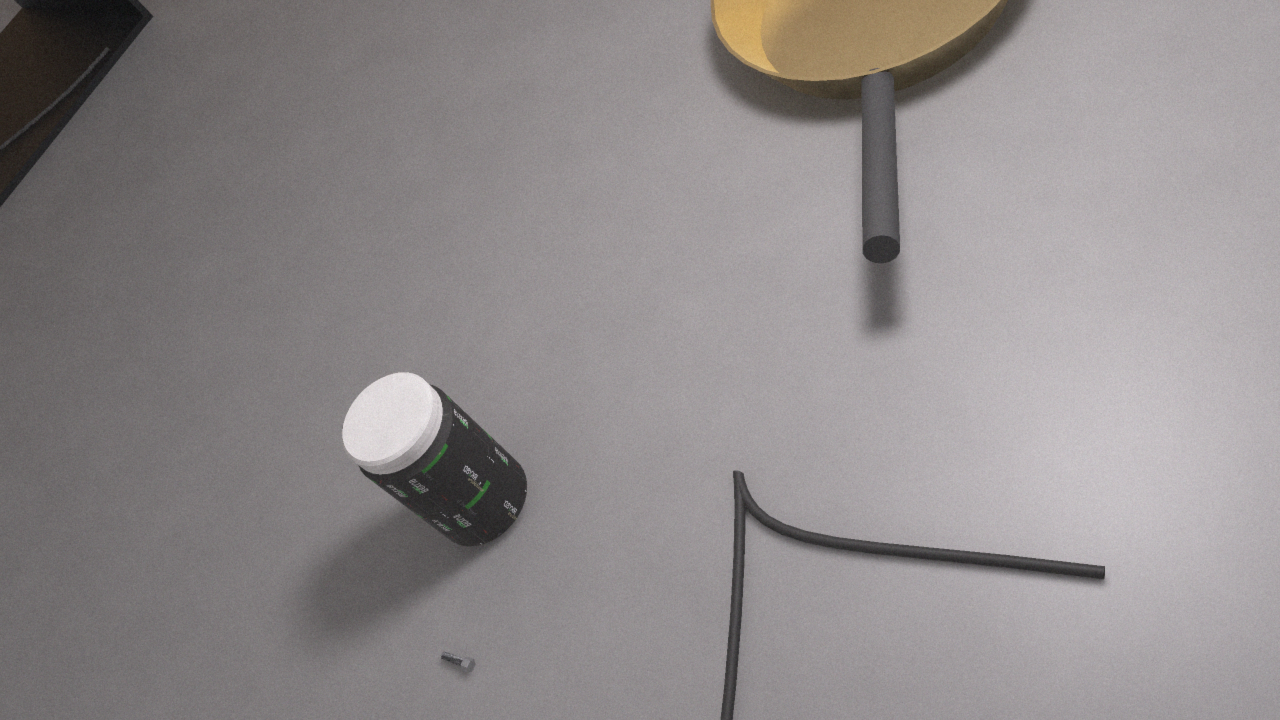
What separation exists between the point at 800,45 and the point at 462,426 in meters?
0.406

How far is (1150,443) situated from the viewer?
1.969ft

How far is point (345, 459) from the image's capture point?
32.61 inches

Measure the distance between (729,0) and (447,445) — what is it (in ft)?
1.424

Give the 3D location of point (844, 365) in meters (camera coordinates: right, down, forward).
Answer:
(0.127, 0.003, 0.701)

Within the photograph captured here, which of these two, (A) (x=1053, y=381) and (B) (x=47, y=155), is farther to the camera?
(B) (x=47, y=155)

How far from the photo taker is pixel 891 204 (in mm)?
667

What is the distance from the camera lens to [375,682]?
71.6 centimetres

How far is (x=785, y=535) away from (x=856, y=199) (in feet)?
0.813

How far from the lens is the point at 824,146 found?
0.803 meters

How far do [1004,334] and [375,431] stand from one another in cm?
37.5

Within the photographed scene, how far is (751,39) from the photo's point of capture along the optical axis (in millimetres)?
873

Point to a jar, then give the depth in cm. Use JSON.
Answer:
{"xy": [434, 459], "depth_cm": 65.7}

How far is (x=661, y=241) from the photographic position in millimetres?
817

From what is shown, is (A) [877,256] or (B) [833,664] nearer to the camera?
(B) [833,664]

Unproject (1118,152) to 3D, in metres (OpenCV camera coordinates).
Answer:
(0.299, -0.129, 0.703)

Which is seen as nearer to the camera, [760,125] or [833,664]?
[833,664]

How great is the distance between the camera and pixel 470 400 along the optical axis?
31.88 inches
